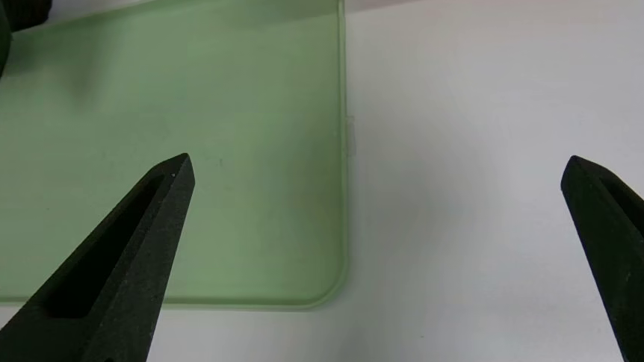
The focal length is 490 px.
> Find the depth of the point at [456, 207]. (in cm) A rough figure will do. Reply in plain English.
From where the picture was taken, the point at [456, 207] is about 33 centimetres away.
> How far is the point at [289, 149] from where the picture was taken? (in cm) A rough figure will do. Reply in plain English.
The distance between the lens and the point at [289, 149] is 38 centimetres.
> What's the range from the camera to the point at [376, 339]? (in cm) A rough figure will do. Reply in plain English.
The range from the camera to the point at [376, 339] is 33 centimetres.
